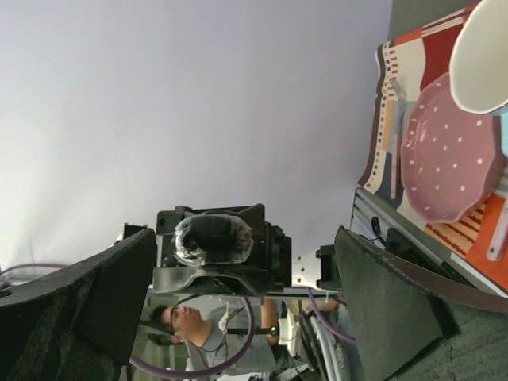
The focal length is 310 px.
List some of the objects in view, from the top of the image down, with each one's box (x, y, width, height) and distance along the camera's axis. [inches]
1. colorful patterned placemat: [359, 4, 149, 287]; 19.2 in
2. pink polka dot plate: [401, 73, 105, 150]; 15.6 in
3. knife with pink handle: [390, 78, 16, 121]; 21.9 in
4. knife with pink handle: [487, 199, 21, 62]; 12.8 in

